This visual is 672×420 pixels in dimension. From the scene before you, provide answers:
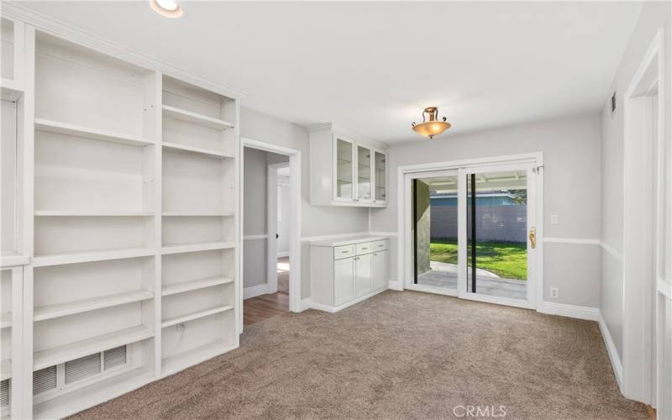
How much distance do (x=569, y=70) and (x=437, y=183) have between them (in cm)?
262

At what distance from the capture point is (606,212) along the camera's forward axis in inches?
131

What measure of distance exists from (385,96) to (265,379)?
9.13ft

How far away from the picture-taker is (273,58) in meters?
2.48

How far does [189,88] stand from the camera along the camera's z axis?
2986mm

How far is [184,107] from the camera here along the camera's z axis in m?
2.96

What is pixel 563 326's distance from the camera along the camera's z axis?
362cm

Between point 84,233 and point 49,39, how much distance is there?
1300 millimetres

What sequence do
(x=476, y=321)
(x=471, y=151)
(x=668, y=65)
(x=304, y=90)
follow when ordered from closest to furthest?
(x=668, y=65), (x=304, y=90), (x=476, y=321), (x=471, y=151)

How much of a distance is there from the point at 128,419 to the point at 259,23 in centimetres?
261

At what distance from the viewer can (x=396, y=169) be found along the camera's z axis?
5.45 metres

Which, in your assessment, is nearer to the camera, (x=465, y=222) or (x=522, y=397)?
(x=522, y=397)

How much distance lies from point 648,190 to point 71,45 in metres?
3.96

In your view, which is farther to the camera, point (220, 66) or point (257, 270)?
point (257, 270)

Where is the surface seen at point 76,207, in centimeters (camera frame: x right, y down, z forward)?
(-182, -1, 225)

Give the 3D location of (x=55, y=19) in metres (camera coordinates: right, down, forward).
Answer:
(-1.72, -1.17, 1.98)

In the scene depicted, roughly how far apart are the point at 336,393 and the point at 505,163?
3766 millimetres

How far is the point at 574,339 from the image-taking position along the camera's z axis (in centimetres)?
322

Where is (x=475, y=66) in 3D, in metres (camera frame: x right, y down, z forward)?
(1.12, -1.16, 2.60)

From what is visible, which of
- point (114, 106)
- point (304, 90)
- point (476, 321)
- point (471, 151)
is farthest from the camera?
point (471, 151)

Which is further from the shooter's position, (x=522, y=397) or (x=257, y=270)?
(x=257, y=270)

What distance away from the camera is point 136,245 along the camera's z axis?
2.57m

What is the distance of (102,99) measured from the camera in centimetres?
241
